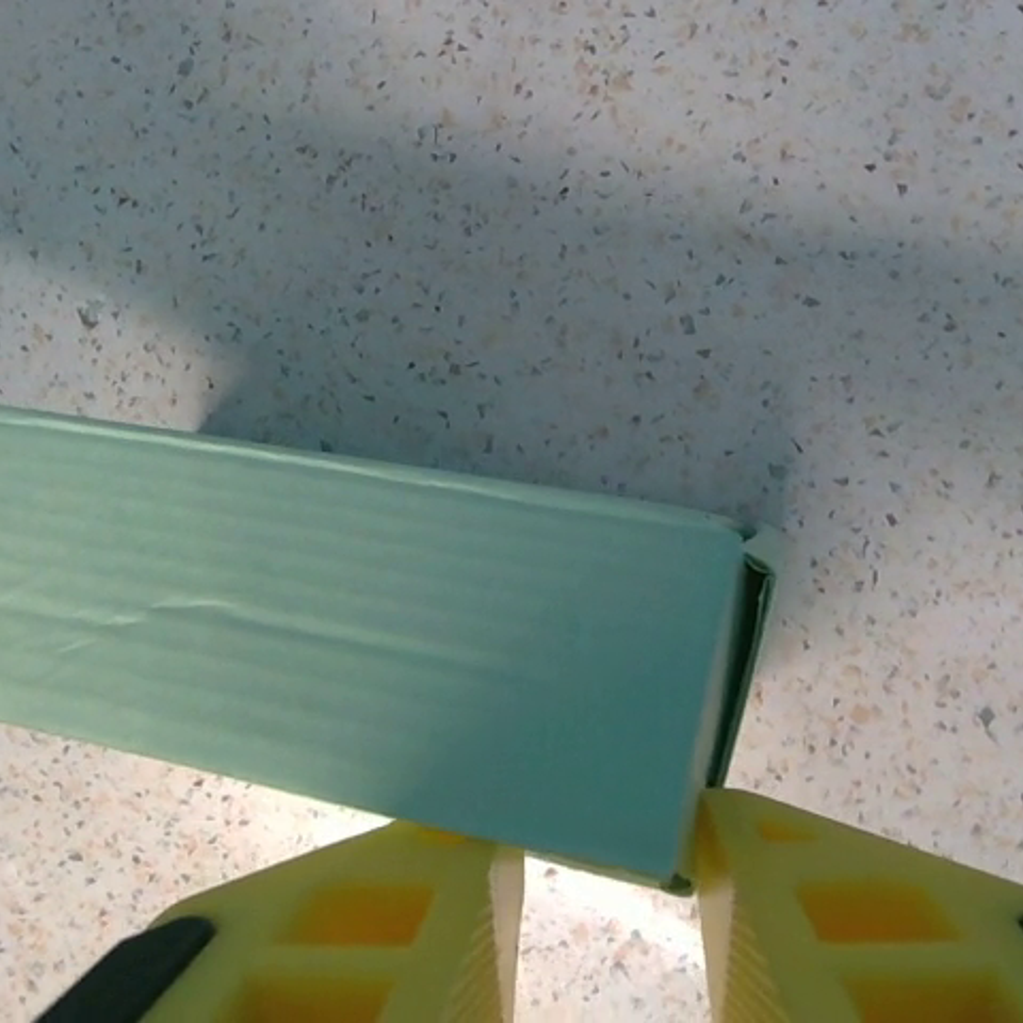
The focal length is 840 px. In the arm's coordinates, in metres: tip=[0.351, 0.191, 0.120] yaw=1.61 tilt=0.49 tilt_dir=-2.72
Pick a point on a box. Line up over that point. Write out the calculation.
Box: at (504, 661)
Going straight down, the gripper lands at: (608, 830)
Error right in the picture ≈ -0.010 m
Error up in the picture ≈ 0.019 m
Picture right, in the arm's axes = (cos(yaw), sin(yaw)) = (cos(1.61), sin(1.61)) = (-0.039, 0.999)
Picture up, in the arm's axes = (-sin(yaw), cos(yaw)) = (-0.999, -0.039)
Move = error right * picture right + error up * picture up = -0.010 * (-0.039, 0.999) + 0.019 * (-0.999, -0.039) = (-0.019, -0.011) m
Target = tip + move = (0.351, 0.191) + (-0.019, -0.011) = (0.332, 0.180) m
Length of the move = sqrt((-0.019)^2 + (-0.011)^2) = 0.022 m
Already lined up (within 0.02 m)? 0.022 >= 0.02, so no
